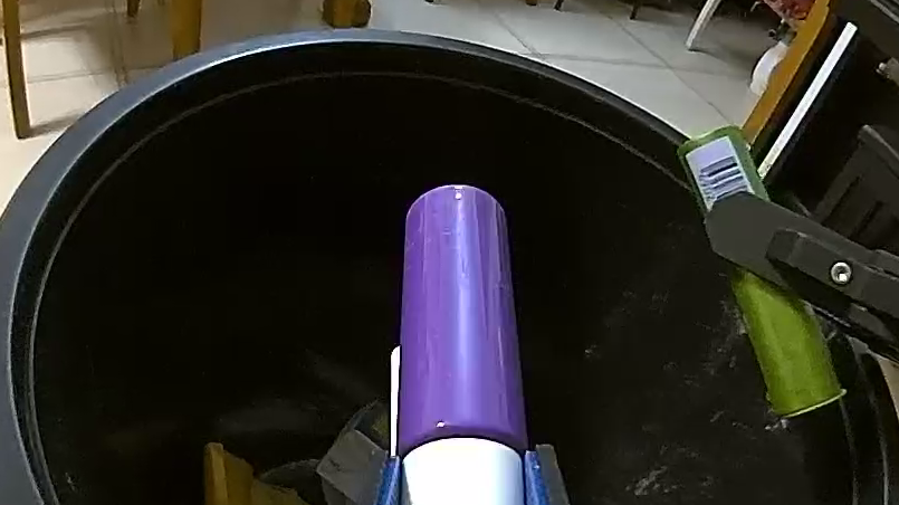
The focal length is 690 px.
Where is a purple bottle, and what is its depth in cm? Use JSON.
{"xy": [460, 315], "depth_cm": 14.0}
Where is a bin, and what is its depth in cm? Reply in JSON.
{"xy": [31, 340], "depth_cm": 14.0}
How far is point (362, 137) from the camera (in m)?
0.272
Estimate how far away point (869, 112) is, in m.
1.506
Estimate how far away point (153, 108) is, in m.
0.197
